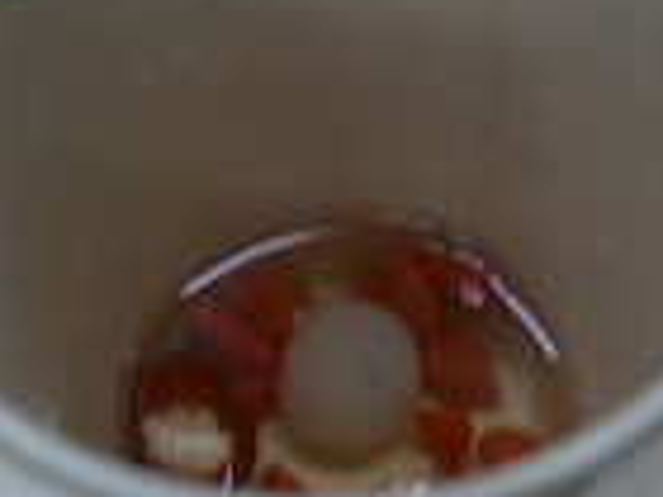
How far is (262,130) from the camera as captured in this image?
119 mm

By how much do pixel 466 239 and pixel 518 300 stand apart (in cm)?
1.0

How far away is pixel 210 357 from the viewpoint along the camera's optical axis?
0.132m

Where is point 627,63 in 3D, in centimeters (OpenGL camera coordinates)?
(2.8, 1.8, -9.6)

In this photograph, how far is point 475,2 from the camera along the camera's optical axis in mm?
103

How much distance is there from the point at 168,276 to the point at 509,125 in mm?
45

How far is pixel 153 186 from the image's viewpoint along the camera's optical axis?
0.114 meters

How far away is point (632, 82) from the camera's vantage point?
3.81 inches

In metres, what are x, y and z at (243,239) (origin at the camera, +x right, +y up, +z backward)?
(-0.011, 0.001, -0.134)

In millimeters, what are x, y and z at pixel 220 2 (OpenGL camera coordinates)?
(-11, 25, -100)

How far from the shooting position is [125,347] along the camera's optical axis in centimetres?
12.3

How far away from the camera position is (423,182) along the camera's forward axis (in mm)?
130

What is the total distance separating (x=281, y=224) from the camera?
5.34 inches

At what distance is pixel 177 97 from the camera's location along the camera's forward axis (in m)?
0.107
